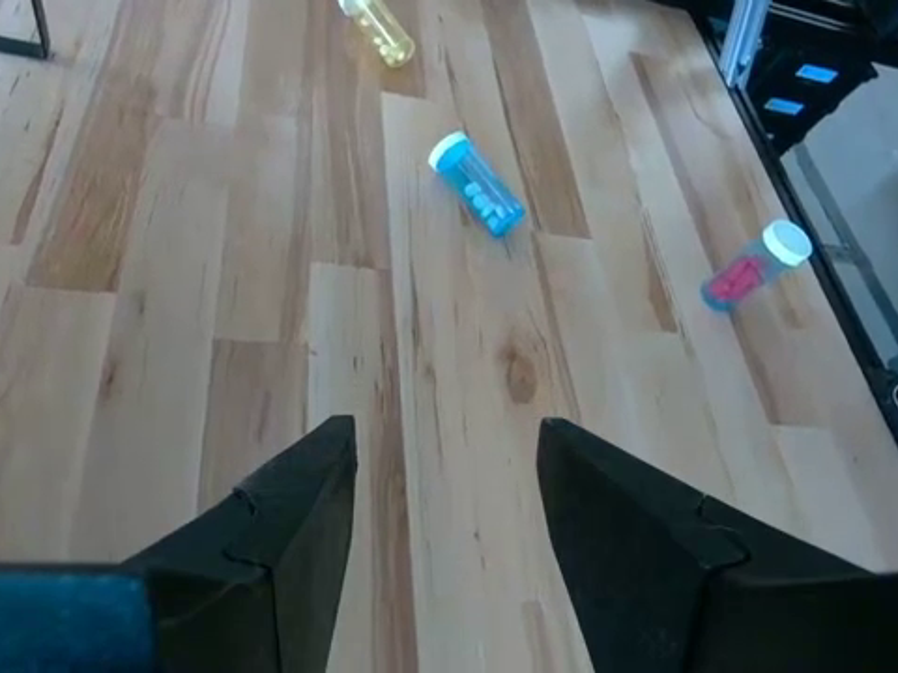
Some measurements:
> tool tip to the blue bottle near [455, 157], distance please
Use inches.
11.0
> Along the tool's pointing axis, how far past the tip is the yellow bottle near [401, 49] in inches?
14.2
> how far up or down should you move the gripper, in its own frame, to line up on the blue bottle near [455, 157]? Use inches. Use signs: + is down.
-1.4
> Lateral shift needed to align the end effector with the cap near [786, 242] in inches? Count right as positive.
8.1
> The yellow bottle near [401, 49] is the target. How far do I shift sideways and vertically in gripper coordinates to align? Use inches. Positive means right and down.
(-0.5, -4.0)
